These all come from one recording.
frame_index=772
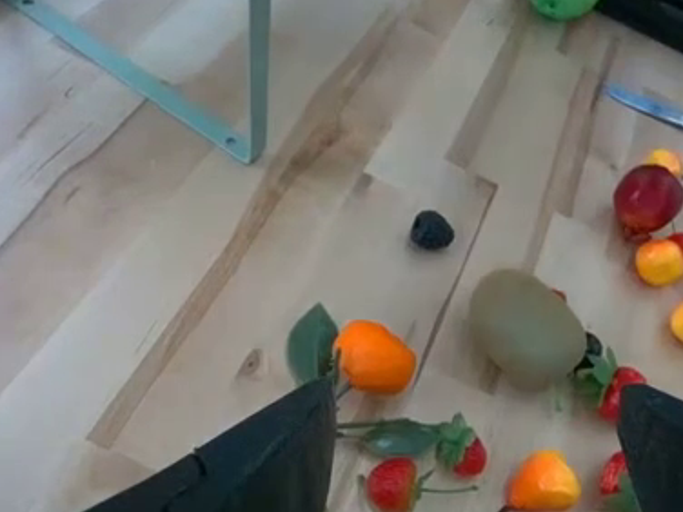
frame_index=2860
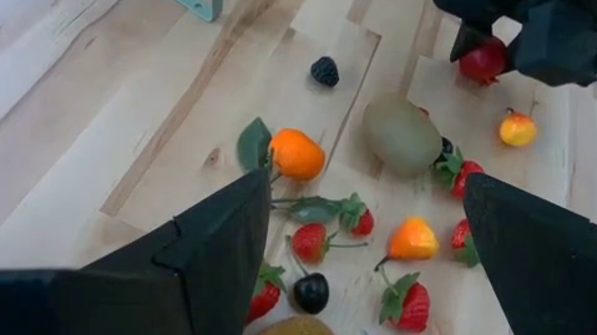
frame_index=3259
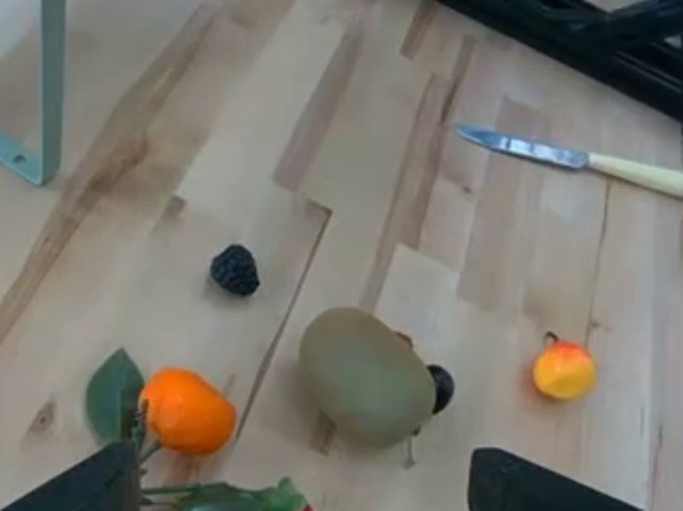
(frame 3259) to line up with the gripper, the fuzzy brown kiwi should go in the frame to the left.
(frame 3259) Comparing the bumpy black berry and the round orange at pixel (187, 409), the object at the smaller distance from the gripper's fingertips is the round orange.
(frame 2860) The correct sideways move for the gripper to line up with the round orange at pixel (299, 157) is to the left.
